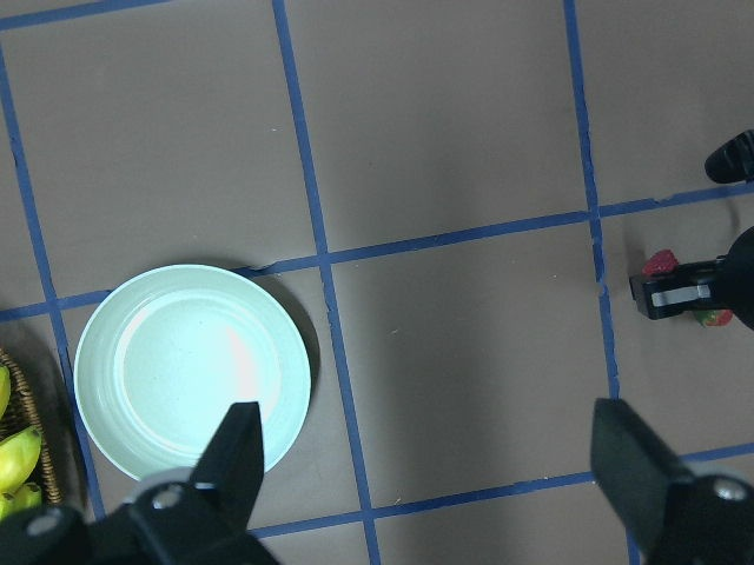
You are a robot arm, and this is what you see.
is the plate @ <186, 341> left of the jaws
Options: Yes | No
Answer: Yes
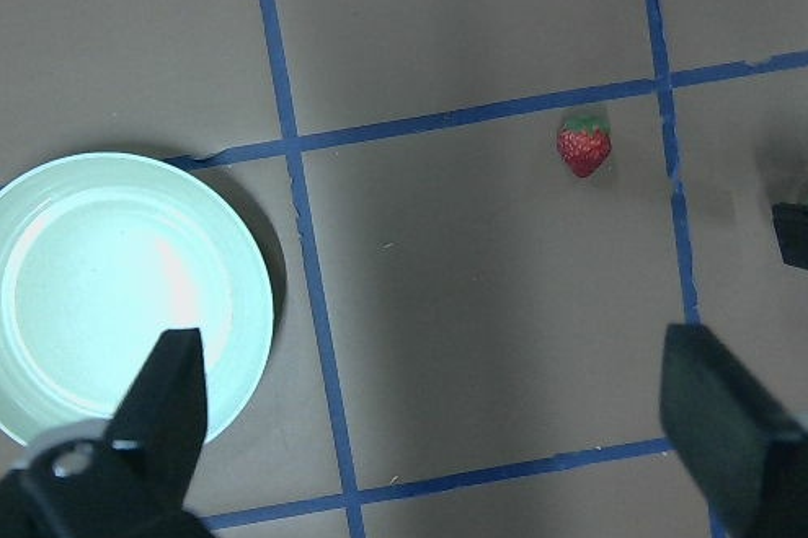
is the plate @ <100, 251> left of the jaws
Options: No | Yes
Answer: Yes
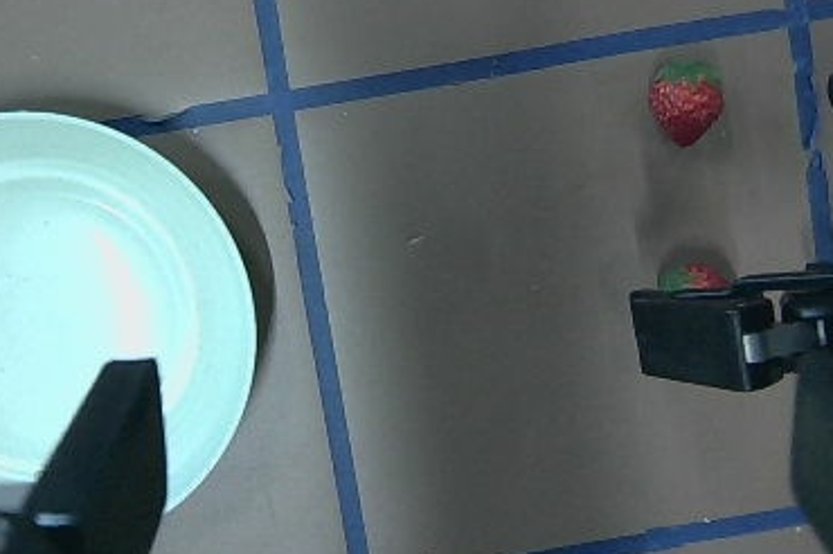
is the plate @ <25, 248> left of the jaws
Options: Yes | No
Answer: Yes
